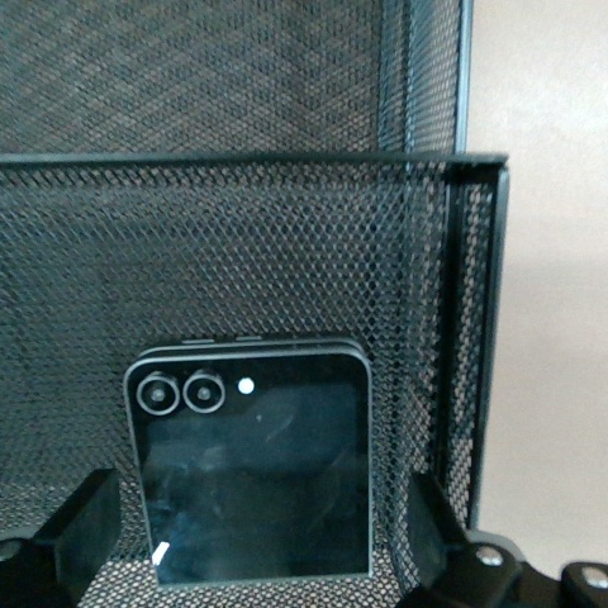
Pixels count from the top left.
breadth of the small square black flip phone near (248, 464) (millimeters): 71
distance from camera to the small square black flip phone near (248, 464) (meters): 0.149
